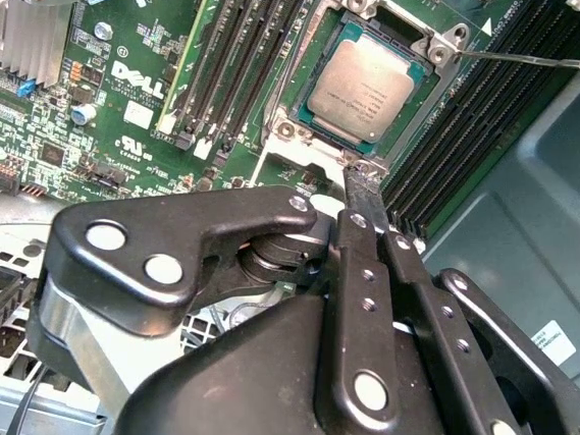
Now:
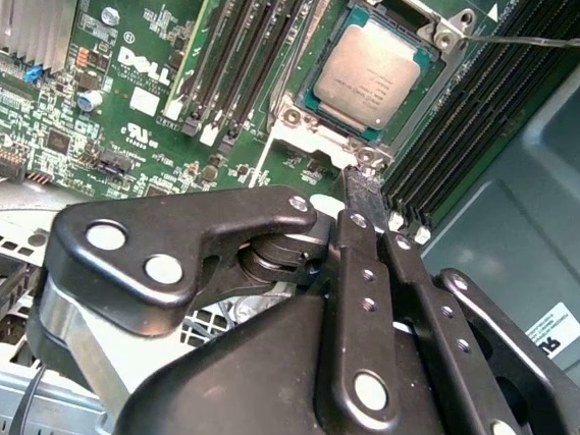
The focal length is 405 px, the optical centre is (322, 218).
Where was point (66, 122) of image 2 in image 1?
[60, 135]
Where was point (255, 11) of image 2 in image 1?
[248, 26]
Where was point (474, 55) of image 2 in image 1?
[468, 69]
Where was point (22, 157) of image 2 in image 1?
[17, 169]
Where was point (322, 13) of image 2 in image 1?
[315, 28]
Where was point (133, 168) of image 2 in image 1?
[127, 181]
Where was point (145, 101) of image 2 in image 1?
[139, 114]
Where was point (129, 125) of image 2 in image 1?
[124, 138]
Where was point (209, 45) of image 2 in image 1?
[202, 59]
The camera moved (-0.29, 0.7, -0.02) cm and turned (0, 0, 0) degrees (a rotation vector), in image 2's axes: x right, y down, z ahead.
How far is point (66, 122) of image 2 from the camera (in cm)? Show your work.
In image 1: (60, 135)
Lens distortion: small
Without the rotation = (60, 135) rotated by (0, 0, 0) degrees = (60, 135)
Parallax in y = 135 - 122 = 13 px
Pixels from centre = 135 - 218 = -83 px
Depth = (focal length × move down - pixels from centre × move ahead) / parallax = (405 × 0.7 - (-83) × (-0.02)) / 13 = (283.5 - 1.66) / 13 = 281.84 / 13 = 21.7 cm
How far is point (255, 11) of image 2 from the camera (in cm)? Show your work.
In image 1: (248, 26)
Lens distortion: small
Without the rotation = (248, 26) rotated by (0, 0, 0) degrees = (248, 26)
Parallax in y = 26 - 11 = 15 px
Pixels from centre = 26 - 218 = -192 px
Depth = (focal length × move down - pixels from centre × move ahead) / parallax = (405 × 0.7 - (-192) × (-0.02)) / 15 = (283.5 - 3.84) / 15 = 279.66 / 15 = 18.6 cm
